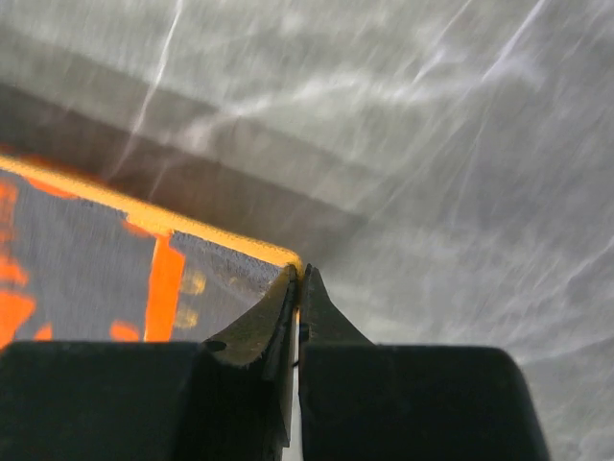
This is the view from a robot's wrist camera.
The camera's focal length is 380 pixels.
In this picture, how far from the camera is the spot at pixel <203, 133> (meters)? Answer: Approx. 0.176 m
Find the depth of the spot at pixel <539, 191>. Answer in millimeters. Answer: Approx. 173 mm
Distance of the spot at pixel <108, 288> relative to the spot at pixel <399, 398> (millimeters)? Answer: Approx. 237 mm
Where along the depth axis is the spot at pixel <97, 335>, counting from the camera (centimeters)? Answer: Approx. 25.0 cm
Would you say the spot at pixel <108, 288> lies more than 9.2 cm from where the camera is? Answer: Yep
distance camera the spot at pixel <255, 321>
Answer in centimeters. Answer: Approx. 9.1 cm
